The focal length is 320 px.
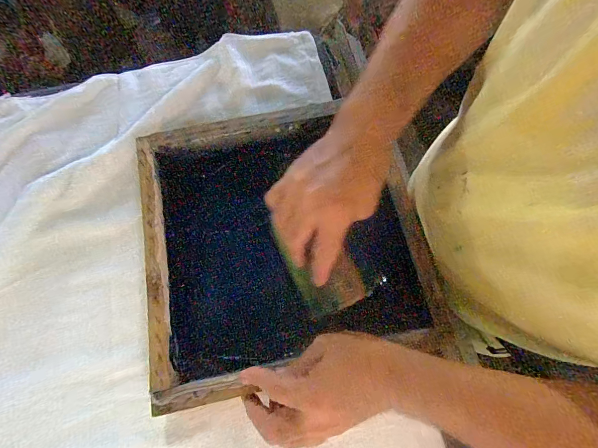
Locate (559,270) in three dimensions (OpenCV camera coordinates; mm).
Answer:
(181, 32, 220)

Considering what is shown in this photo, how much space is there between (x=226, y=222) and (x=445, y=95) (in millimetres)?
297

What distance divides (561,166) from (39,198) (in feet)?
1.92

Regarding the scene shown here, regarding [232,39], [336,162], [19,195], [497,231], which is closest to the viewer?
[497,231]

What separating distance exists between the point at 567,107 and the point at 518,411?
9.34 inches

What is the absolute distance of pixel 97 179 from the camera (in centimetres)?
44.9

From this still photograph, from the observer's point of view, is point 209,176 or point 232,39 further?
point 232,39

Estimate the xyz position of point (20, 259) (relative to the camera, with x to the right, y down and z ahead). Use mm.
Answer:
(-371, 47, 421)

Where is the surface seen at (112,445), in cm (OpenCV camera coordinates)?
(-20.6, 24.5, 35.0)

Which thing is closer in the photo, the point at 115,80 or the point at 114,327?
the point at 114,327

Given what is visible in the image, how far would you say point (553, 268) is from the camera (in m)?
0.22

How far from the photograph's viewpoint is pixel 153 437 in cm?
34.9

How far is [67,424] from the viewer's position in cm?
36.0

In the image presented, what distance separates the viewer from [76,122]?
0.49 m

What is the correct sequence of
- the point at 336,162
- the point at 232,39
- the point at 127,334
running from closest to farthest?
the point at 336,162 < the point at 127,334 < the point at 232,39

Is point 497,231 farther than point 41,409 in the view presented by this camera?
No

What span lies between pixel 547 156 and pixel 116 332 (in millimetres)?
472

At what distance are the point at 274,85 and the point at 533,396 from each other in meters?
0.50

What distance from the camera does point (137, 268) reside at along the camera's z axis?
42.0cm

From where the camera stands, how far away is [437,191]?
0.34m

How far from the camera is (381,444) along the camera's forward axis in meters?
0.34

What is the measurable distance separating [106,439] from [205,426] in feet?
0.36

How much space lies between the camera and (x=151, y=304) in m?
0.36
